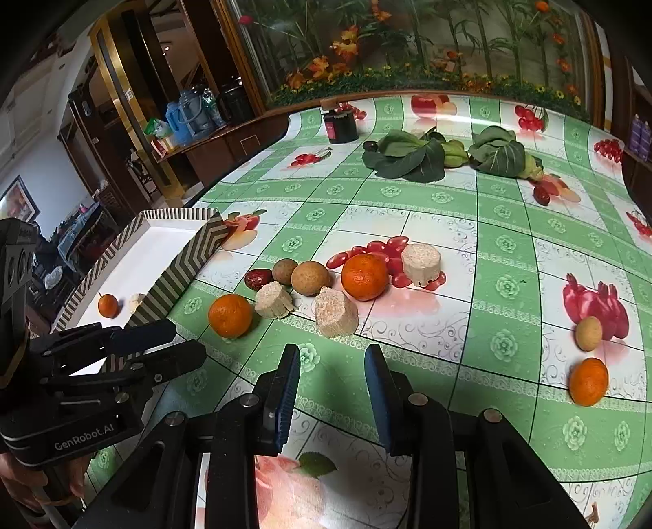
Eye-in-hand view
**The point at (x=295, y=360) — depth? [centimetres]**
The camera is 10.9 centimetres from the point at (x=295, y=360).

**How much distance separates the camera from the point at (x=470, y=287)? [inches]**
The depth is 6.5 inches.

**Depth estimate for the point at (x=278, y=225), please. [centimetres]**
I'd estimate 27.4 centimetres.

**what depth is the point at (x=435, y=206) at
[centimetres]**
23.1 centimetres, roughly.

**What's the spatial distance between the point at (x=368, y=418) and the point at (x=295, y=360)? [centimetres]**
6.0 centimetres

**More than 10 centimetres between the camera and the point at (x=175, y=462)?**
No.

